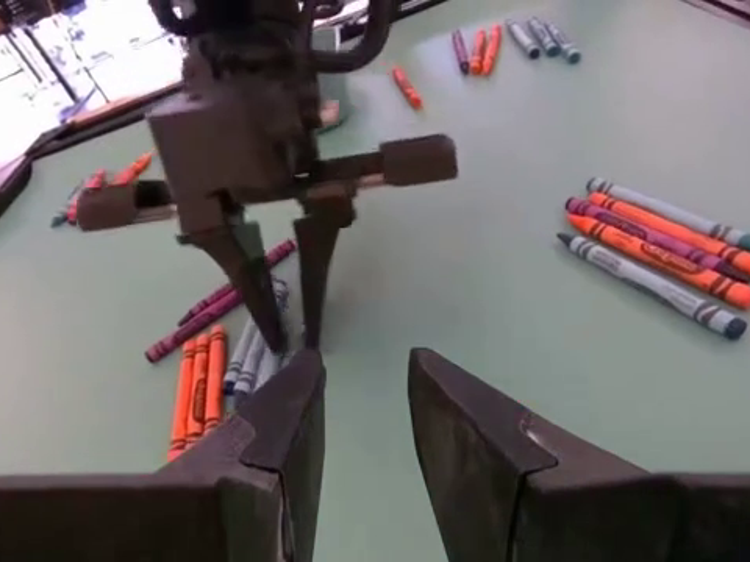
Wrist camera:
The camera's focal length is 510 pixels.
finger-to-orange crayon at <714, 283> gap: 187 mm
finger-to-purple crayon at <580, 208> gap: 215 mm
